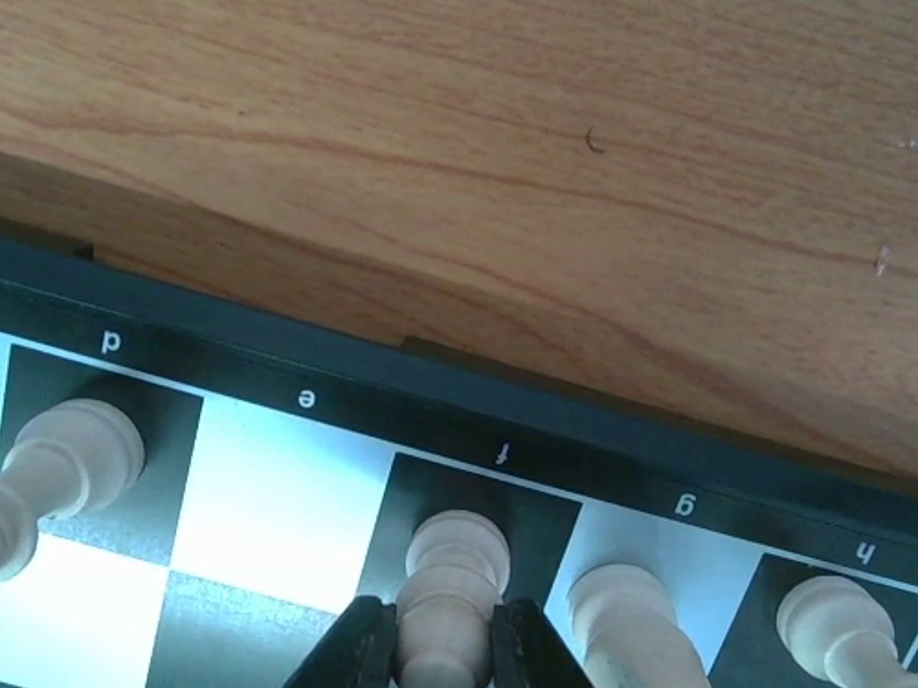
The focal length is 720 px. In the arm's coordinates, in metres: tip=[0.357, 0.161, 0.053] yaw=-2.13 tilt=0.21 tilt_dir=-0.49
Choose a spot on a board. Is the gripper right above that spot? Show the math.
Board: pixel (103, 670)
Where the gripper would land: (449, 638)
Error right in the picture ≈ -0.062 m
Error up in the picture ≈ -0.025 m
Picture right, in the arm's axes = (cos(yaw), sin(yaw)) = (cos(-2.13), sin(-2.13)) = (-0.531, -0.848)
Picture up, in the arm's axes = (-sin(yaw), cos(yaw)) = (0.848, -0.531)
Move = error right × picture right + error up × picture up = -0.062 × (-0.531, -0.848) + (-0.025) × (0.848, -0.531) = (0.012, 0.066) m
Goal = tip + move = (0.357, 0.161) + (0.012, 0.066) = (0.369, 0.227) m
Length of the move = √(0.012² + 0.066²) = 0.067 m
Lined up (within 0.02 m)? 0.067 ≥ 0.02, so no
